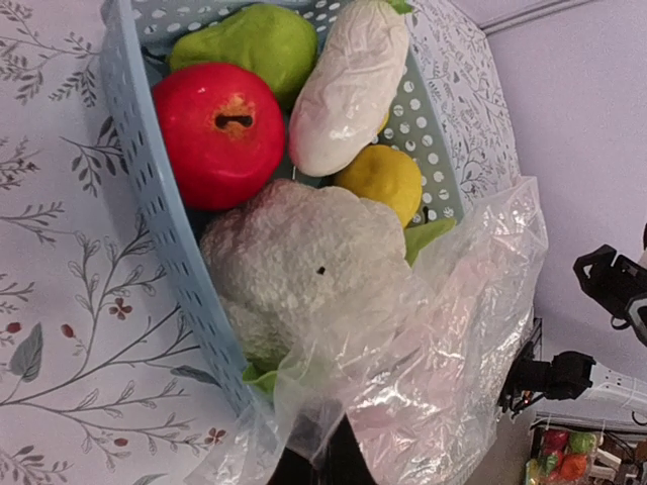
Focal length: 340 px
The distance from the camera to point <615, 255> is 0.314m.
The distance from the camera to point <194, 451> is 0.181m.
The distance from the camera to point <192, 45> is 0.169m.
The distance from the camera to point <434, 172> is 0.255m.
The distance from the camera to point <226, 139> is 0.141m.
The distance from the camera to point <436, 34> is 0.456m.
